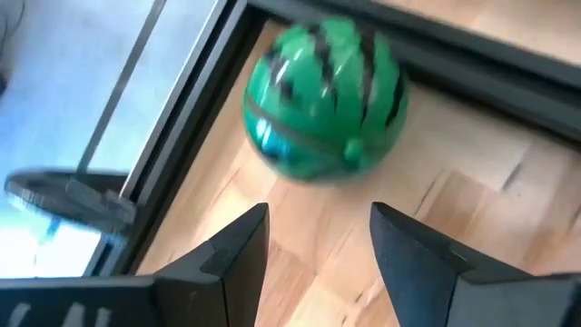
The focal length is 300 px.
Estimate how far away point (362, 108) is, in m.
0.098
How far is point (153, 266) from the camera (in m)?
0.186
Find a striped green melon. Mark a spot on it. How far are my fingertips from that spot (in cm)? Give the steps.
Where the fingertips would meet: at (323, 214), depth ≈ 10.9 cm
Striped green melon: at (325, 103), depth ≈ 9.6 cm
Ahead = object depth - fingertip depth = 9.6 - 10.9 = -1.3 cm
Right of the fingertips ≈ -0.1 cm
Down from the fingertips ≈ -3.8 cm
Straight-line distance = sqrt(ahead^2 + right^2 + down^2) = sqrt((-1.3)^2 + (-0.1)^2 + (-3.8)^2) = 4.0 cm
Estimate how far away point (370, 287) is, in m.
0.134
